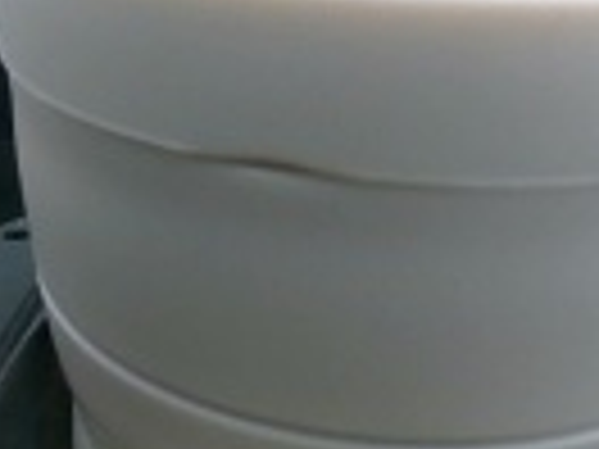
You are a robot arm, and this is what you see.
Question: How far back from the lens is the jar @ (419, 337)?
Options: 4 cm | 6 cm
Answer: 6 cm

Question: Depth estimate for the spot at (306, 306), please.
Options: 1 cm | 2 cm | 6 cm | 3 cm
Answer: 6 cm

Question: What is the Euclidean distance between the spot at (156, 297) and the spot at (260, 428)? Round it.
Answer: 1 cm.

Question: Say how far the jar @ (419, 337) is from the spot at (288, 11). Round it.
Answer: 2 cm.

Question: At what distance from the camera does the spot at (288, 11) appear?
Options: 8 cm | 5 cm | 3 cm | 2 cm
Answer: 5 cm

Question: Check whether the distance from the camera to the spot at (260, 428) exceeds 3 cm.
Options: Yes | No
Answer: Yes

